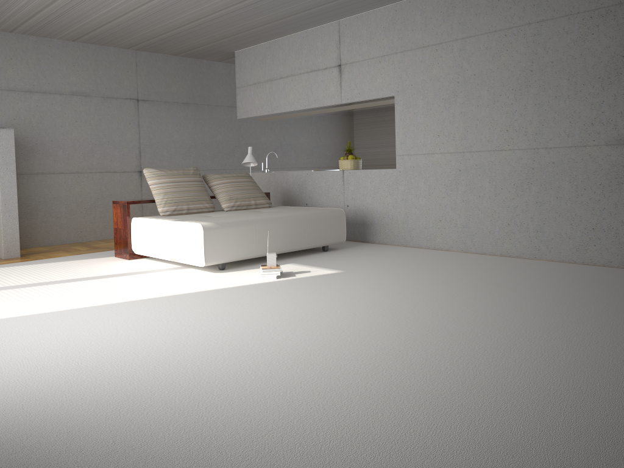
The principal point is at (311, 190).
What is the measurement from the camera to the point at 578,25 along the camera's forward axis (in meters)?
5.35

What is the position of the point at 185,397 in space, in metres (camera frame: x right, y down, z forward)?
(-0.58, 0.95, 2.48)

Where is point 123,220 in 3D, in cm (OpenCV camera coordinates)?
(-231, 36, 661)

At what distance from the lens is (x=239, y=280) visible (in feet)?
16.8

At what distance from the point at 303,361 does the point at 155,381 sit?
2.52 ft

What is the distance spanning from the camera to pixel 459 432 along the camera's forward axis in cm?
207

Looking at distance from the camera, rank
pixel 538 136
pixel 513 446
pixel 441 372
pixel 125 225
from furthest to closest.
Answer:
pixel 125 225 > pixel 538 136 > pixel 441 372 > pixel 513 446

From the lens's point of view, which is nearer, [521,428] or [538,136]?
[521,428]

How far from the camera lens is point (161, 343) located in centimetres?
327

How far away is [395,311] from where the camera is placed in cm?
386

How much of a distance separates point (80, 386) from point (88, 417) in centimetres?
39

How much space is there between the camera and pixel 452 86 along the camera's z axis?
6.39 meters

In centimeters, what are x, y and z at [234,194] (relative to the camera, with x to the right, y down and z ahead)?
(-103, 5, 720)

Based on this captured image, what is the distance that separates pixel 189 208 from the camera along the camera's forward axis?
22.1ft

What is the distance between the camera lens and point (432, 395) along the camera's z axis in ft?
7.94

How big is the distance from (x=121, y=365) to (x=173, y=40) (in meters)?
6.63

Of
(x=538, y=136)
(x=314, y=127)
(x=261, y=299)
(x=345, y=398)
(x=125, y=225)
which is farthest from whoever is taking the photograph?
(x=314, y=127)

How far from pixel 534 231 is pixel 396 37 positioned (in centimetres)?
298

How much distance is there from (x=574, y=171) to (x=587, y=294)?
170cm

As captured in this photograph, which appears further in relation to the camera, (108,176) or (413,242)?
(108,176)

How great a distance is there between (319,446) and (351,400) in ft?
1.36

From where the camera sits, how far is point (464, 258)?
5.99 m

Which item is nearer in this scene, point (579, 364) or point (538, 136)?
point (579, 364)
